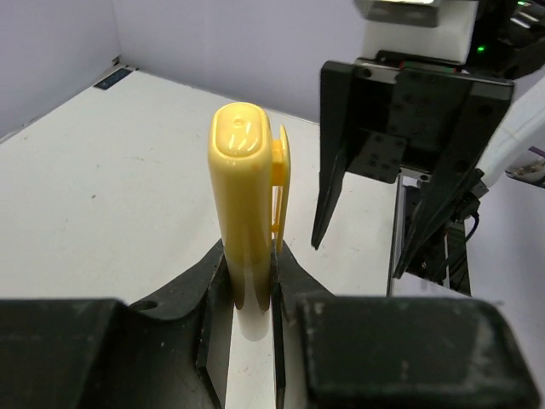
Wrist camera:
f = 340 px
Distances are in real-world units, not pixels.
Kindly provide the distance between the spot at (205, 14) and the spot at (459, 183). About 71.8 cm apart.
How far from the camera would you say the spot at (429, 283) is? It's roughly 51.3 cm from the lens.
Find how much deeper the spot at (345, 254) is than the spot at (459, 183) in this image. 33.0 cm behind.
